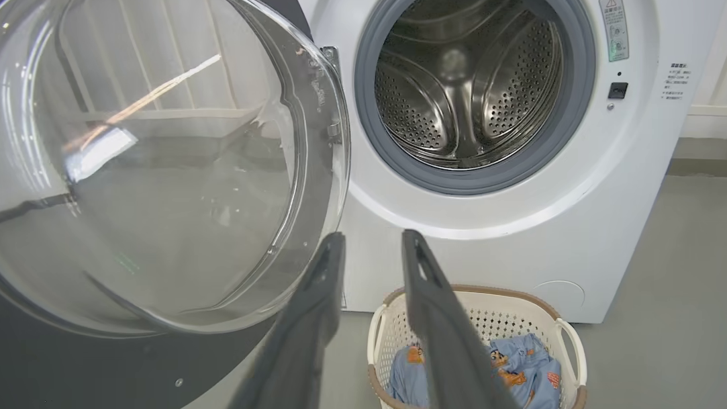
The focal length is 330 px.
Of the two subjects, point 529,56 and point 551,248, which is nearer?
point 551,248

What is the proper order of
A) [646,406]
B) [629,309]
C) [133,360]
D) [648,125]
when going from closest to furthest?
1. [133,360]
2. [648,125]
3. [646,406]
4. [629,309]

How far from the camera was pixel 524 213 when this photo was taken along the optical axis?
1.710ft

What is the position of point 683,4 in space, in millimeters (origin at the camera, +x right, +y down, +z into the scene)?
(369, -230, 329)

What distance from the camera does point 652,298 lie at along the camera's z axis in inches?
26.03

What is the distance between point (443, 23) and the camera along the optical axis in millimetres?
660

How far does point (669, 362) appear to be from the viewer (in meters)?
0.539

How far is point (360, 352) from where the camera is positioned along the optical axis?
0.623 meters

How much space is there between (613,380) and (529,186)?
14.03 inches

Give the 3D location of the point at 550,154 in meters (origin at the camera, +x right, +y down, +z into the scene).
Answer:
(0.275, -0.072, 0.464)

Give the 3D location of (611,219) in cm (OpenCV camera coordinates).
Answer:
(38.0, 2.4, 48.3)

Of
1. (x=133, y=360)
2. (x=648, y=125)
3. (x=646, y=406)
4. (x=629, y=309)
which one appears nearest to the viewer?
(x=133, y=360)

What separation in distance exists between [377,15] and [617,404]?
0.676 meters

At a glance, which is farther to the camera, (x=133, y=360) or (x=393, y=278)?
(x=393, y=278)

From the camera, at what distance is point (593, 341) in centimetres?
59.1

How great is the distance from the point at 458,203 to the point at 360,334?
325 millimetres

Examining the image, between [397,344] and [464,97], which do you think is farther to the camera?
[464,97]

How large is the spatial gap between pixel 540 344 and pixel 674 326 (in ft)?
1.072

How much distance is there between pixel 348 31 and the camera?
42.6 centimetres

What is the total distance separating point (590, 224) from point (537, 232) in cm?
7.9

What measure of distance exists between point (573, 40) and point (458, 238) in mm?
328

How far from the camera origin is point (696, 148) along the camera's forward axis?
115.1 centimetres

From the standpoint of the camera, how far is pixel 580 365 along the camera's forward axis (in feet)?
1.367
